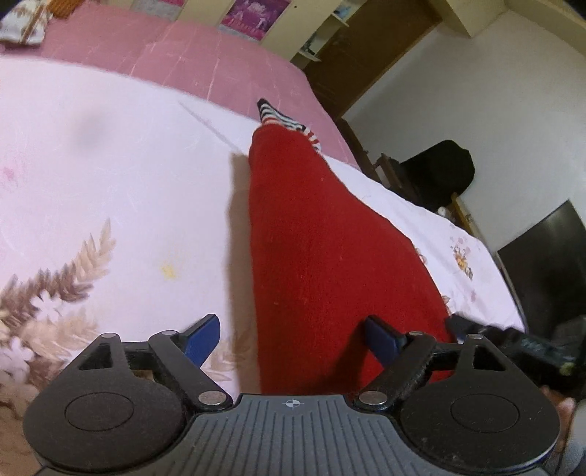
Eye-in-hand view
depth of the spot at column 458, row 104 (feet) = 7
depth at the spot at column 368, row 130 (feet) = 10
more distant: the pink bedspread at column 183, row 62 or the spot at column 389, row 30 = spot at column 389, row 30
depth of the spot at column 464, row 170 (feet) = 6
depth at the spot at column 310, row 49 (feet) = 7
